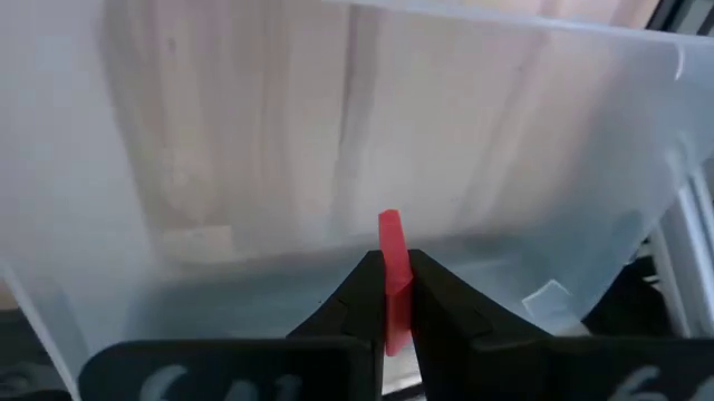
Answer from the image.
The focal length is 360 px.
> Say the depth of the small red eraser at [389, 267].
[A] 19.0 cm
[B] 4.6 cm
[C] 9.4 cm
[C]
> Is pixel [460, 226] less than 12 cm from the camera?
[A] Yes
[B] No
[B]
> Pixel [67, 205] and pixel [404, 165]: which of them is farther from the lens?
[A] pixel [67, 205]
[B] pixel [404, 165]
[B]
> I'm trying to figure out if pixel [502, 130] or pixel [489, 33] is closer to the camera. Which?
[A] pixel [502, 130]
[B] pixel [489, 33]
[B]
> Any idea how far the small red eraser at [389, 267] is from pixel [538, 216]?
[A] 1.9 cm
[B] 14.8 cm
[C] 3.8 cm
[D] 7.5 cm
[B]
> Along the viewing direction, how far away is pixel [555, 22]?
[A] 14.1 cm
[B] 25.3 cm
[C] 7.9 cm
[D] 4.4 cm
[A]
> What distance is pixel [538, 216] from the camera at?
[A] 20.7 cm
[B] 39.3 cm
[A]
